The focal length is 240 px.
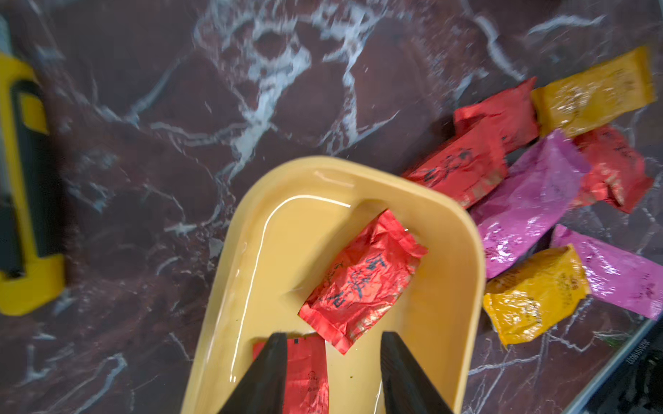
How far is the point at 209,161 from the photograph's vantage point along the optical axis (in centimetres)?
17.7

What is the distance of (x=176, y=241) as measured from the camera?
6.78 inches

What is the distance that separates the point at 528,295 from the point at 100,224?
0.345 meters

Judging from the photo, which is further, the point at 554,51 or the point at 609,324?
the point at 609,324

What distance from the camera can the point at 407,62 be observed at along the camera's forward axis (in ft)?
0.718

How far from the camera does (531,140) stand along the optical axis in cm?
23.7

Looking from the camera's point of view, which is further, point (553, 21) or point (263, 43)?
point (553, 21)

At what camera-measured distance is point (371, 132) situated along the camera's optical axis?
0.211 meters

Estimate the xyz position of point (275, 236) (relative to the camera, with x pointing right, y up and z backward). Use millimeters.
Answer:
(-43, -21, -188)

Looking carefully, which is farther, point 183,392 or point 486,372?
point 486,372

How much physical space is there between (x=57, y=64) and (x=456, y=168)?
287mm

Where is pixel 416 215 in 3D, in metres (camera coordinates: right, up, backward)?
(0.061, -0.006, -0.173)

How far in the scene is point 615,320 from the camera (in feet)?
1.000

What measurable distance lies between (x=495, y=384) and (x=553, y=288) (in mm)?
112

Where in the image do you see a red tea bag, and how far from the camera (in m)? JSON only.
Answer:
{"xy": [308, 383], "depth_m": 0.175}

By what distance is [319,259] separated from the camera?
19.7cm

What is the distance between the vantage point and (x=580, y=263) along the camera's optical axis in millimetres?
244

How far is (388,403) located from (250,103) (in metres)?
0.187
